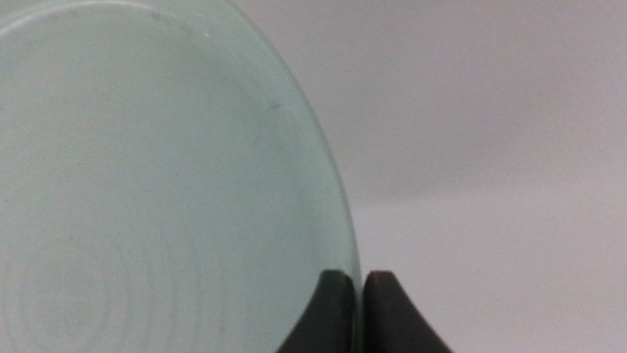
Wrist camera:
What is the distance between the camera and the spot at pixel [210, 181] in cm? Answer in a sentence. It's roughly 15.7 cm from the lens.
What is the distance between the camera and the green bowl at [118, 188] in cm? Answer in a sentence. It's roughly 16.2 cm from the lens.
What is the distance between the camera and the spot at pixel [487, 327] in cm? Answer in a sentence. It's roughly 22.1 cm from the lens.
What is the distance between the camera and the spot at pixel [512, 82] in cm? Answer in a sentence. It's roughly 22.6 cm from the lens.
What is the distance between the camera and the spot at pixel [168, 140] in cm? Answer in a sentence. It's roughly 15.9 cm from the lens.
